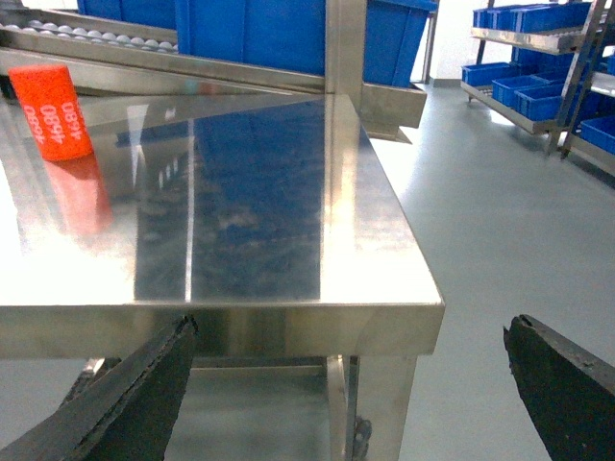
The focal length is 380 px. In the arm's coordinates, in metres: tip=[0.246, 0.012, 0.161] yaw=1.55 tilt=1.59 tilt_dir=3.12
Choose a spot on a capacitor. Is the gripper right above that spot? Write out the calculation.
Capacitor: pixel (51, 110)
Spot straight below the gripper: (341, 456)
Error right in the picture ≈ -0.263 m
Error up in the picture ≈ 0.288 m
Picture right, in the arm's axes = (cos(yaw), sin(yaw)) = (cos(1.55), sin(1.55)) = (0.021, 1.000)
Picture up, in the arm's axes = (-sin(yaw), cos(yaw)) = (-1.000, 0.021)
Move = error right · picture right + error up · picture up = -0.263 · (0.021, 1.000) + 0.288 · (-1.000, 0.021) = (-0.294, -0.257) m
Goal = tip + move = (0.246, 0.012) + (-0.294, -0.257) = (-0.048, -0.245) m
Distance to move = √((-0.294)² + (-0.257)²) = 0.390 m
Lined up (within 0.02 m)? 0.390 ≥ 0.02, so no
